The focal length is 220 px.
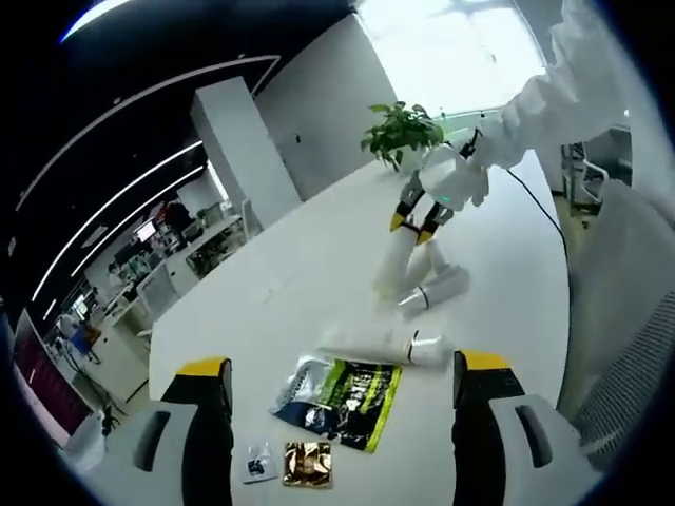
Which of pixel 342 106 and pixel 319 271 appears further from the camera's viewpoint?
pixel 342 106

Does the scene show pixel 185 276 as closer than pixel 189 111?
Yes

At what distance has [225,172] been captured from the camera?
2.567 m

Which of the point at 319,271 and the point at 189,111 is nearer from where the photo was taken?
the point at 319,271

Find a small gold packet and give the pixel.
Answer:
(307, 462)

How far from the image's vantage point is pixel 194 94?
1957 mm

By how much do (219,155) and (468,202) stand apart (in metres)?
2.942

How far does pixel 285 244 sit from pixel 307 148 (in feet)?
9.733

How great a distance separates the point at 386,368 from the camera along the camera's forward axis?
254 mm

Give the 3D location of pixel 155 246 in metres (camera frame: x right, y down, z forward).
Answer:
(-3.646, -0.157, 3.249)

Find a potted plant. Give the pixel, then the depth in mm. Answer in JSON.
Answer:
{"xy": [400, 133], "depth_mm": 828}

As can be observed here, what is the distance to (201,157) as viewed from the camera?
420.1 cm

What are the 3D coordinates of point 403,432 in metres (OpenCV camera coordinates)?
(0.065, 0.191, 0.177)

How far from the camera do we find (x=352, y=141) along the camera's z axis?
274.6 centimetres

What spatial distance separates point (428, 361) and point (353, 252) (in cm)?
35.6

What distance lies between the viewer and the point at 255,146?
8.469 feet

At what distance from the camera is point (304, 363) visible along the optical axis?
12.36 inches

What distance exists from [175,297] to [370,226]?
5.829 ft

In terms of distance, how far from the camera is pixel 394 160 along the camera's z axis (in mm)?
944
